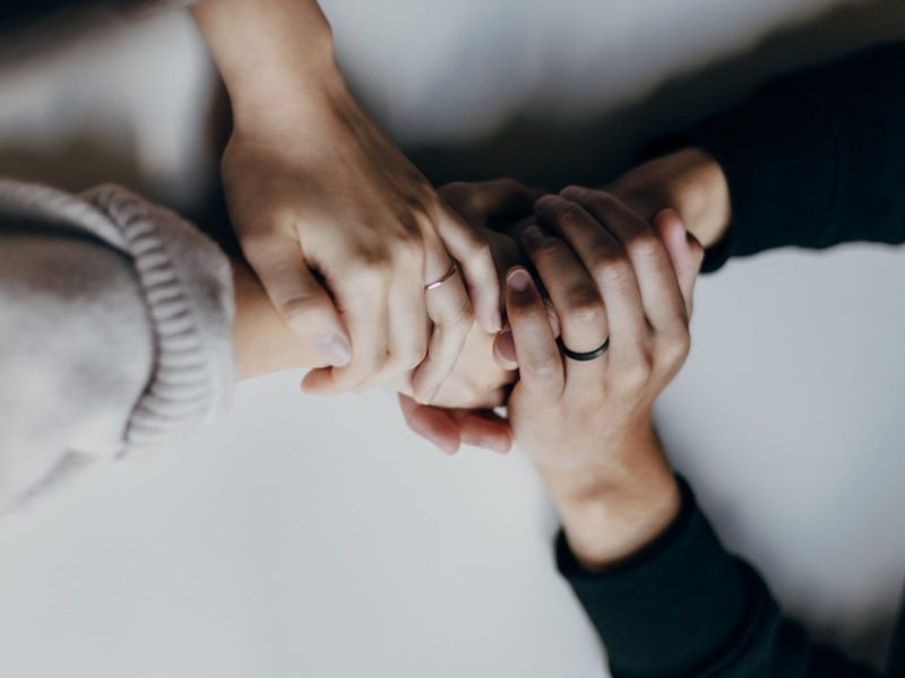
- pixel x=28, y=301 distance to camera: 0.471 m
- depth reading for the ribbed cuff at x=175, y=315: 0.499 m
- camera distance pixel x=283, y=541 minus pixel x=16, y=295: 0.215 m
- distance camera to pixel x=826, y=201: 0.727 m
